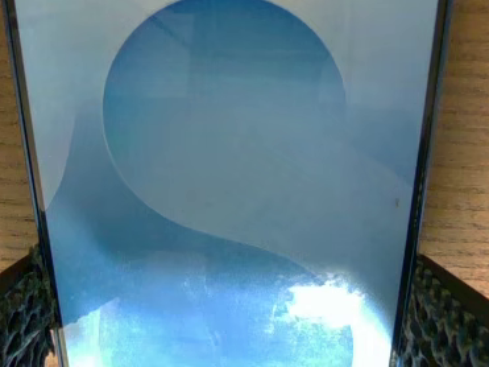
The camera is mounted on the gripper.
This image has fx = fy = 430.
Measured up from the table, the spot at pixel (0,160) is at 0.0 inches.
